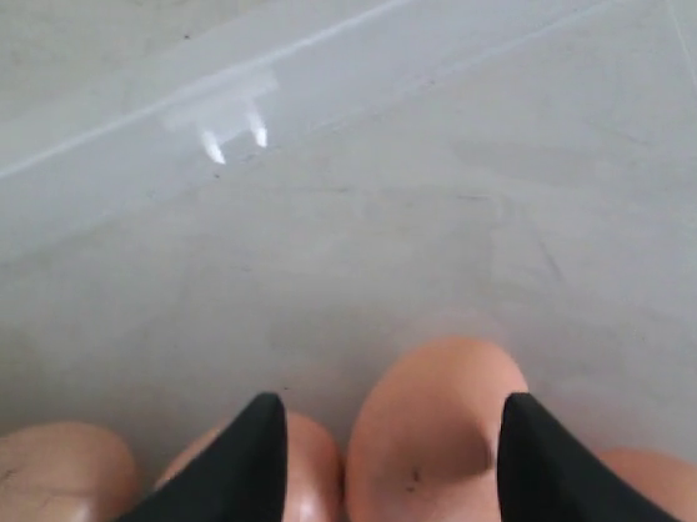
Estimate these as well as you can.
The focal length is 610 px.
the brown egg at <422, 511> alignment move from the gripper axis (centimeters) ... 1 right and 2 down
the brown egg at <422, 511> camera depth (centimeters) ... 13
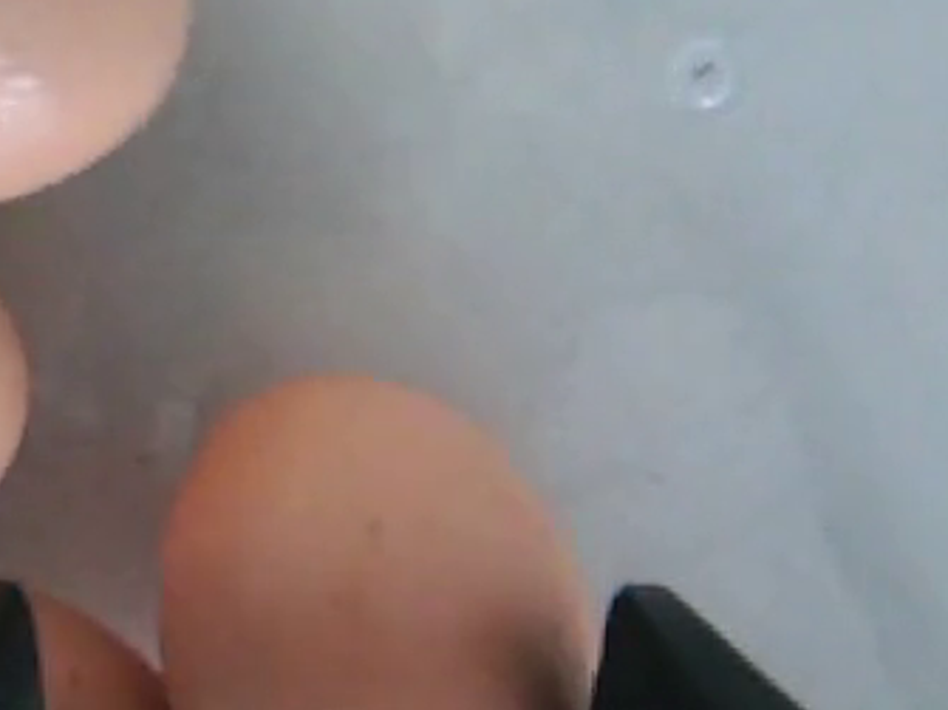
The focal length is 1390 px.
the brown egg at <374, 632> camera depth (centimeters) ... 12
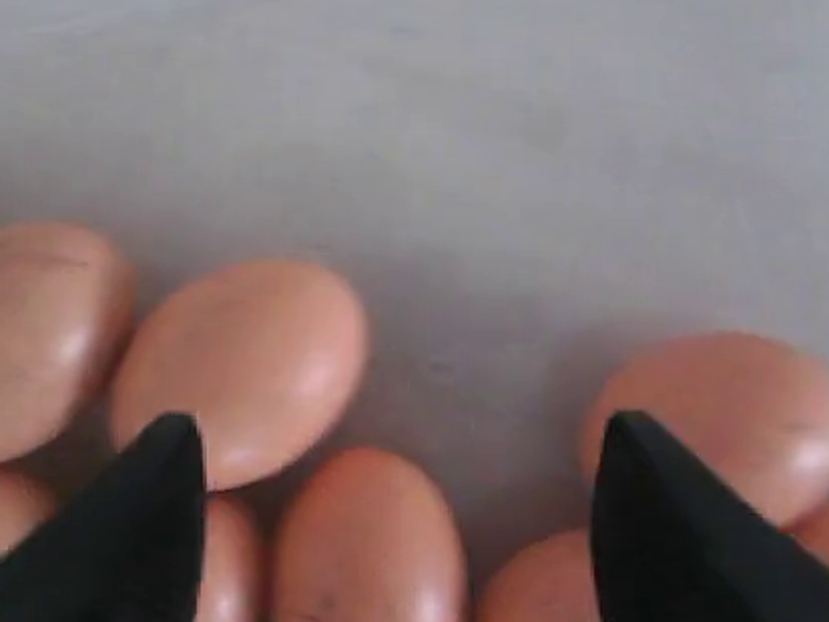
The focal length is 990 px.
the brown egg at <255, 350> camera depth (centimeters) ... 20
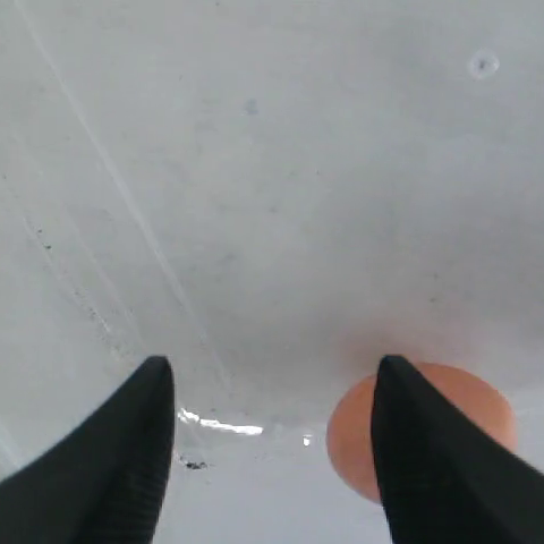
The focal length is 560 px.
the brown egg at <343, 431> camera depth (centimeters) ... 18
